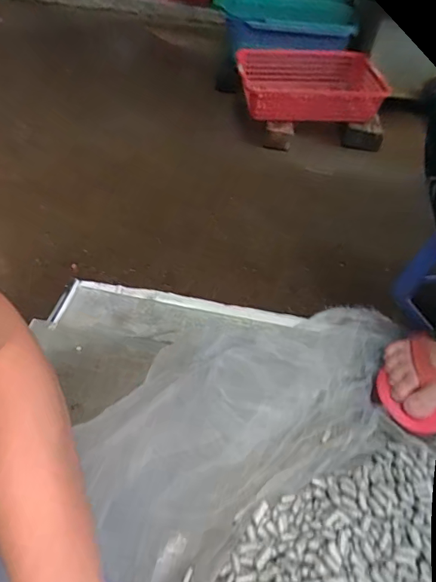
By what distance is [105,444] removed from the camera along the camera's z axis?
42.1 cm

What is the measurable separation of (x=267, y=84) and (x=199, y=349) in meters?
1.217

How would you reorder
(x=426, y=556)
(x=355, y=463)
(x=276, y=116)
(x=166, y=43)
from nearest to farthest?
(x=426, y=556) < (x=355, y=463) < (x=276, y=116) < (x=166, y=43)

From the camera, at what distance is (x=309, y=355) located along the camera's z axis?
0.518 m

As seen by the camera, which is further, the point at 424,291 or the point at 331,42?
the point at 331,42

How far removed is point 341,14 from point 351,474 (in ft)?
5.499

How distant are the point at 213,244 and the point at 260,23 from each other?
879 mm

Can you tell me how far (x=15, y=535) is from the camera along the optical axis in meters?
0.240

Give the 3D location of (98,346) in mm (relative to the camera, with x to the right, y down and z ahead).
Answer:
(-154, 72, 565)

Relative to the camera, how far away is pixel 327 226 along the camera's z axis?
3.529 feet

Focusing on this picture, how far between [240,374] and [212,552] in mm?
174

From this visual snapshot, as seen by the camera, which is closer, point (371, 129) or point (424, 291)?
point (424, 291)

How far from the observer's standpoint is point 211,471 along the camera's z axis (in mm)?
431

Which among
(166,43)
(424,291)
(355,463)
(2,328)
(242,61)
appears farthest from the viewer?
(166,43)

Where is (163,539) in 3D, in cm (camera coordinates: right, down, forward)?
(-5.0, 22.7, 40.0)

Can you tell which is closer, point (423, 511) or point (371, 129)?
point (423, 511)

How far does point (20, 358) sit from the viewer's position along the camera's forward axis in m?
0.283

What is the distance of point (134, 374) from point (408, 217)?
0.797 metres

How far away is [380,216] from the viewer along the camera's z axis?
1053mm

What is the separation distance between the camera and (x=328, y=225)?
3.534 ft

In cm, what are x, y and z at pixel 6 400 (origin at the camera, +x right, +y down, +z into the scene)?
(-13.0, 6.7, 27.0)

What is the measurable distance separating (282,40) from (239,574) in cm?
152.0

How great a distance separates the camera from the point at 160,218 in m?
1.083
